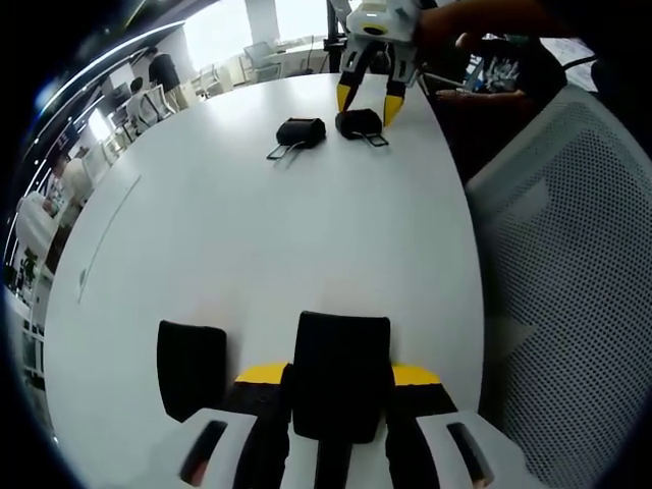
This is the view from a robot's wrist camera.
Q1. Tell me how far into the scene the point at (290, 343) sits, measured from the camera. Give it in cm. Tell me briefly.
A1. The estimated depth of the point at (290, 343) from the camera is 14 centimeters.

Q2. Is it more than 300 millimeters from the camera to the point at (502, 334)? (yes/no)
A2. No.

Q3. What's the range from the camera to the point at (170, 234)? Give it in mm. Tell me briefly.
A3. In camera coordinates, the point at (170, 234) has a depth of 193 millimeters.

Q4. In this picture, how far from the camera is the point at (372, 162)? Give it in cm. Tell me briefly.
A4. The distance from the camera to the point at (372, 162) is 22 centimeters.

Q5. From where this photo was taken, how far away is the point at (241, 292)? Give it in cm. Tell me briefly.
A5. Relative to the camera, the point at (241, 292) sits at a depth of 16 centimeters.

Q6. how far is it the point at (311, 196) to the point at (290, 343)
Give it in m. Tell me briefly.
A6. As the crow flies, the point at (311, 196) to the point at (290, 343) is 0.13 meters.

